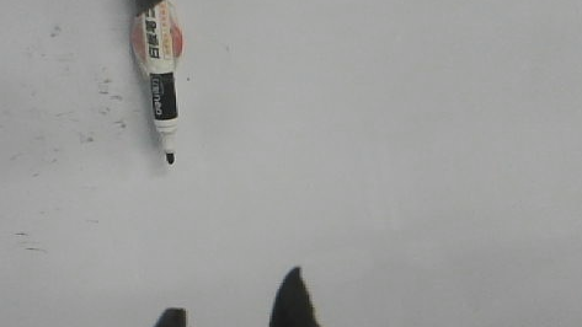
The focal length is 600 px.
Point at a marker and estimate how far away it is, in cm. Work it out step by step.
Position in the image: (155, 30)
Opposite edges: (134, 54), (180, 54)
Size in the image = 180 - 134 = 46 px
True size: about 2.6 cm
Distance from the camera = focal length * true size / size in the image = 600 * 2.6 / 46 = 33.9 cm
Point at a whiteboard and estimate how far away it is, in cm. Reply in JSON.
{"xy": [404, 128], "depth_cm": 41.0}
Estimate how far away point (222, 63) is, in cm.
37.7
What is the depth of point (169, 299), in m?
0.440
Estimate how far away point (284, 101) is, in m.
0.392
